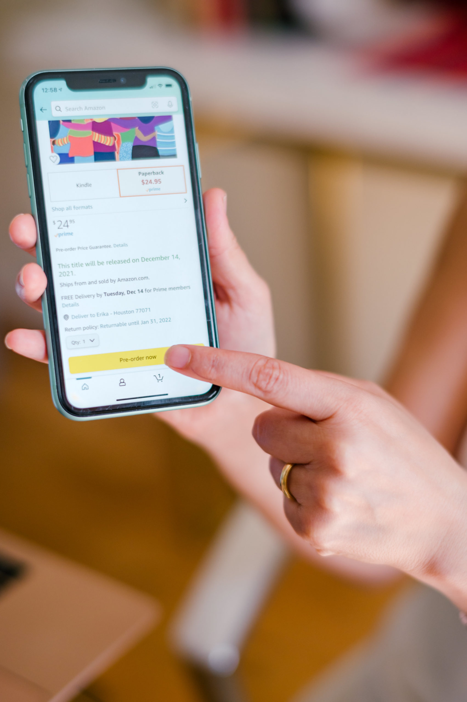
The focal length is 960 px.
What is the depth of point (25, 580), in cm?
42.9
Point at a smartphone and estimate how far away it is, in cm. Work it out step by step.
Location: (118, 236)
Endpoints: (104, 70), (132, 413)
Span in pixels = sqrt((132 - 104)**2 + (413 - 70)**2) = 344 px
Actual span ~ 14.6 cm
Distance = focal length * actual span / span in pixels = 960 * 14.6 / 344 = 40.7 cm
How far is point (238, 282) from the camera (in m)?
0.424
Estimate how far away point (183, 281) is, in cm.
41.3
